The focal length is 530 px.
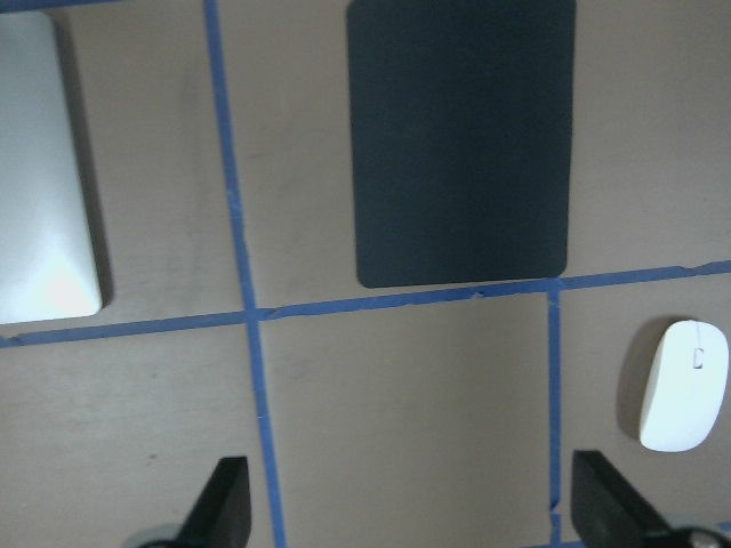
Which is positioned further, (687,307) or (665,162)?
(687,307)

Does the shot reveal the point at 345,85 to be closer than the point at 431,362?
Yes

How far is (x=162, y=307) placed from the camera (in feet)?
1.344

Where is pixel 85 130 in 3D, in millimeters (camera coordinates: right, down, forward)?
(-202, -103, 379)

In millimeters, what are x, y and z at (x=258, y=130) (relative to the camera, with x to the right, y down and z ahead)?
(-79, -104, 385)

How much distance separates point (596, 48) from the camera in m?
0.381

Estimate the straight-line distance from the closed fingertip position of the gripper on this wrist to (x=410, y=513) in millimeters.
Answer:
333

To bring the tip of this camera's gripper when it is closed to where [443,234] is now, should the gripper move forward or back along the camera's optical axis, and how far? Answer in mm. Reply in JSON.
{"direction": "forward", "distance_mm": 246}

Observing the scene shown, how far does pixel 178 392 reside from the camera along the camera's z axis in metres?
0.425

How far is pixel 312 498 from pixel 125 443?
16.1cm

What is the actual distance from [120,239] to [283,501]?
25.3 centimetres

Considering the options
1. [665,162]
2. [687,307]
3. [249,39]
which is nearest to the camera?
[249,39]

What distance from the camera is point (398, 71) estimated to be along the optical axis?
1.240 feet

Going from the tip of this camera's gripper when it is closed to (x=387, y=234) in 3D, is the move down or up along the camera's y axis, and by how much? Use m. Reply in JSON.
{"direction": "up", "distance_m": 0.088}

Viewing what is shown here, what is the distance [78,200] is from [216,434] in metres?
0.210

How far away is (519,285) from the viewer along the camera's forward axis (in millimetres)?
418

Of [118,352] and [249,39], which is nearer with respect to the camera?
[249,39]

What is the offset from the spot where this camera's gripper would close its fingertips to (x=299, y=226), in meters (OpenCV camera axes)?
(-0.063, -0.093, 0.240)

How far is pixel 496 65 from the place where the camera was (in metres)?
0.380

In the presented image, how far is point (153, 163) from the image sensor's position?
386mm

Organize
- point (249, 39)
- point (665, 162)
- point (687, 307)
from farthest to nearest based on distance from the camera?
point (687, 307)
point (665, 162)
point (249, 39)

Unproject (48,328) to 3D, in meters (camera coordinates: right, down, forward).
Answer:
(-0.246, 0.042, 0.409)

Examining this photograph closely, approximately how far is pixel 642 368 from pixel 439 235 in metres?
0.205

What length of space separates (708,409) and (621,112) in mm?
250

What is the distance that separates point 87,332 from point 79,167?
0.126 metres

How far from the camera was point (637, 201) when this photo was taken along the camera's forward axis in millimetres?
407

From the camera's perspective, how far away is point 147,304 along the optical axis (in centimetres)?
40.9
